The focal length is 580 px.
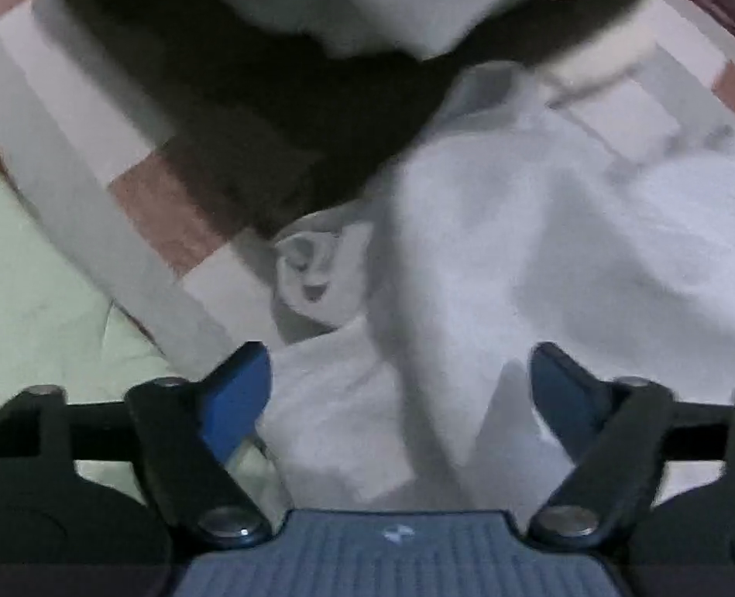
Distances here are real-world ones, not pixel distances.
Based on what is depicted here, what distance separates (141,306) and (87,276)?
0.03 meters

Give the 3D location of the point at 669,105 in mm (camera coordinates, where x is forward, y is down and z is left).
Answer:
(368, -137, -221)

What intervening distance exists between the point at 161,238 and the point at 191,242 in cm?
1.6

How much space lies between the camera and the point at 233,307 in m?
0.28

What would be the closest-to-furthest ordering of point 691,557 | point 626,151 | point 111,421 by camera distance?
point 691,557
point 111,421
point 626,151

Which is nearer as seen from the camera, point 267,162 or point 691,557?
point 691,557

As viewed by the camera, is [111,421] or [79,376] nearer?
[111,421]

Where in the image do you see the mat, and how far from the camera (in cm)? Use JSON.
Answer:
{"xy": [699, 112], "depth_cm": 37.2}

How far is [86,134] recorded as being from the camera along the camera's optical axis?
29.3 centimetres

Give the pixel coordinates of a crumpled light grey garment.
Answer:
(583, 245)

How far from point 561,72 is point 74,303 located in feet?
1.02

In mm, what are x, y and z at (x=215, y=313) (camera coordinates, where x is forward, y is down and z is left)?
(273, 8, 73)

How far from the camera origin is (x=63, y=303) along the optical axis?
253mm

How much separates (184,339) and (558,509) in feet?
0.75

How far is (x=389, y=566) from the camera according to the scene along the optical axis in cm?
6.0

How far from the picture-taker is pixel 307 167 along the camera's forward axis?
10.95 inches

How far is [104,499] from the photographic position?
0.07 meters

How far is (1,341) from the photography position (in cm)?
24.1

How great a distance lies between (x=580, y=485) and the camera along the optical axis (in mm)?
71
